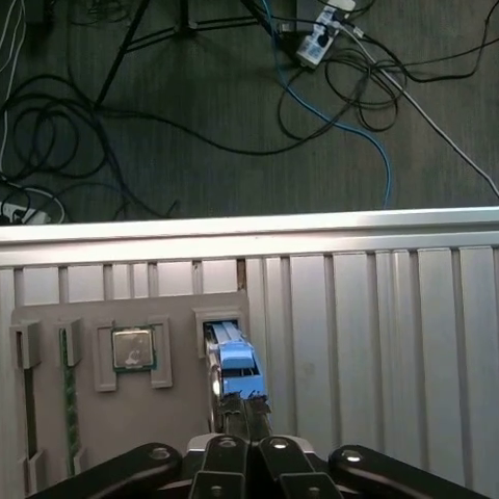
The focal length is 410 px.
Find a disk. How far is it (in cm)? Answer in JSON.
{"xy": [233, 362], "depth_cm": 20.4}
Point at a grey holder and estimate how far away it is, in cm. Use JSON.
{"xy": [177, 417], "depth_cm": 35.3}
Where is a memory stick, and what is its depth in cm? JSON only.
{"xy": [69, 395], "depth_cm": 33.3}
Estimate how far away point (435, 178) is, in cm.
123.9
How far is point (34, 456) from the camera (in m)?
0.336
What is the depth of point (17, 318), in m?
0.350
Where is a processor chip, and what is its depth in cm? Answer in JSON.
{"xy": [132, 348], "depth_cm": 34.2}
